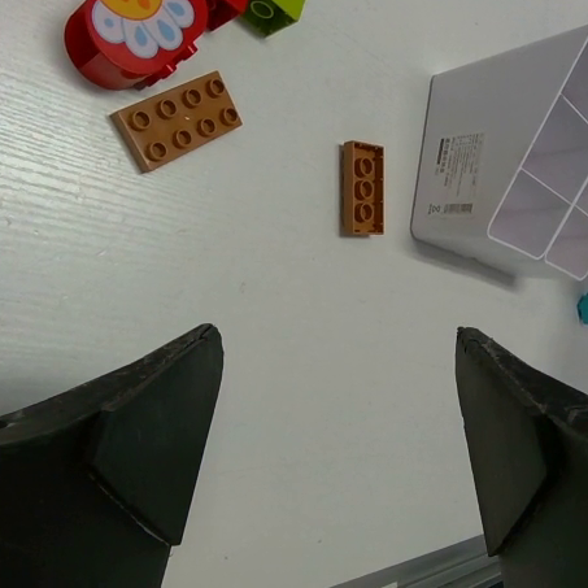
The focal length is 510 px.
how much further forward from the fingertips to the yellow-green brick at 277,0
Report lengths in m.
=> Approximately 0.210m
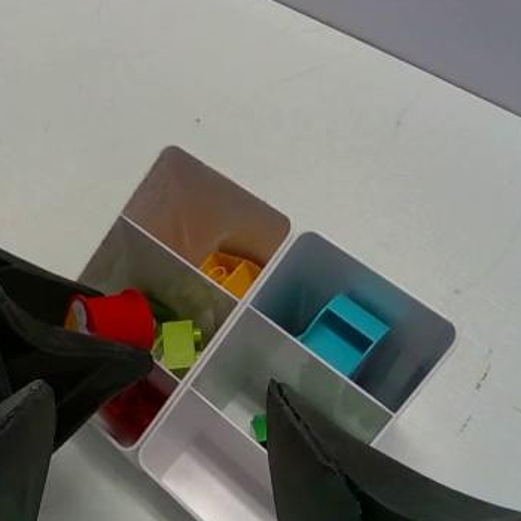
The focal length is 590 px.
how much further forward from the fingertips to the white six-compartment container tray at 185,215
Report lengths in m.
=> Approximately 0.225m
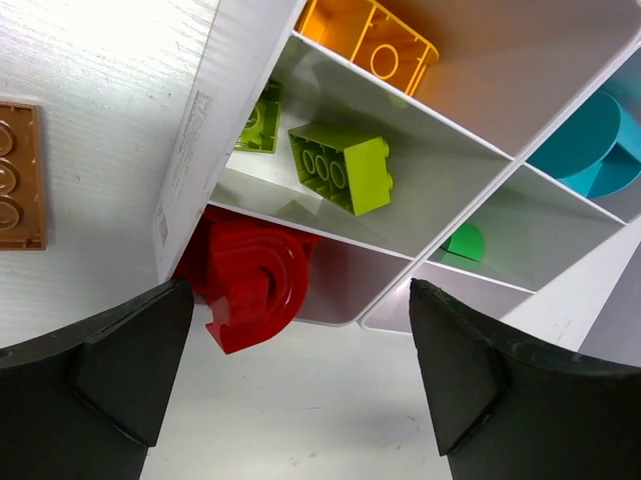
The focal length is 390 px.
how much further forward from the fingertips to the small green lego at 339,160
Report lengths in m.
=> Approximately 0.060m
